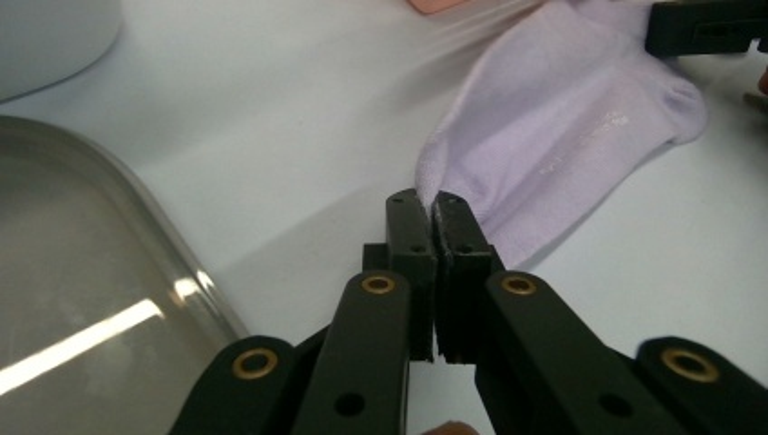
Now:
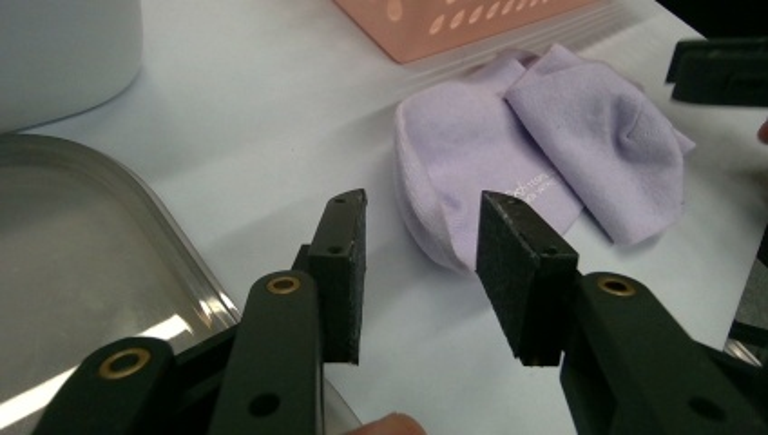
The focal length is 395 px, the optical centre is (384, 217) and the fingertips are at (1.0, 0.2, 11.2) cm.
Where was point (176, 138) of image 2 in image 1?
[165, 113]
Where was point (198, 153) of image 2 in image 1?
[191, 129]
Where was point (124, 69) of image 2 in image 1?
[103, 29]
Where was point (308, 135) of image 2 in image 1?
[320, 105]
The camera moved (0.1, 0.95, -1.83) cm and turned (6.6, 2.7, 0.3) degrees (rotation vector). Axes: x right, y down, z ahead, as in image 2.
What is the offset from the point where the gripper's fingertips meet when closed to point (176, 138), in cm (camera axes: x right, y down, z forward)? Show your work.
In image 1: (165, 113)
Lens distortion: small
Corrected for the turn = (165, 113) rotated by (-6.6, -2.7, -0.3) degrees = (145, 159)
Parallax in x = 145 − 176 = -31 px
Pixels from centre = 145 − 384 = -239 px
Depth = (focal length × move right − pixels from centre × move ahead) ÷ parallax = (395 × 0.1 − (-239) × (-1.83)) ÷ (-31) = (39.5 − 437.37) ÷ (-31) = -397.87 ÷ (-31) = 12.8 cm
Right of the camera = (x − centre x) × depth ÷ focal length = (176 − 384) × 12.8 ÷ 395 = -6.7 cm
Down from the camera = (y − centre y) × depth ÷ focal length = (138 − 217) × 12.8 ÷ 395 = -2.6 cm
From the fingertips = (right, down, depth) − fingertips = (-6.7, -2.6, 12.8) − (1.0, 0.2, 11.2) = (-7.7, -2.8, 1.6) cm
Between the fingers? no
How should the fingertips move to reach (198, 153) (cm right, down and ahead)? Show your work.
In image 1: (191, 129)
Lens distortion: small
Corrected for the turn = (191, 129) rotated by (-6.6, -2.7, -0.3) degrees = (171, 175)
Parallax in x = 171 − 198 = -27 px
Pixels from centre = 171 − 384 = -213 px
Depth = (focal length × move right − pixels from centre × move ahead) ÷ parallax = (395 × 0.1 − (-213) × (-1.83)) ÷ (-27) = (39.5 − 389.79) ÷ (-27) = -350.29 ÷ (-27) = 13.0 cm
Right of the camera = (x − centre x) × depth ÷ focal length = (198 − 384) × 13.0 ÷ 395 = -6.1 cm
Down from the camera = (y − centre y) × depth ÷ focal length = (153 − 217) × 13.0 ÷ 395 = -2.1 cm
From the fingertips = (right, down, depth) − fingertips = (-6.1, -2.1, 13.0) − (1.0, 0.2, 11.2) = (-7.1, -2.3, 1.8) cm
Between the fingers? no
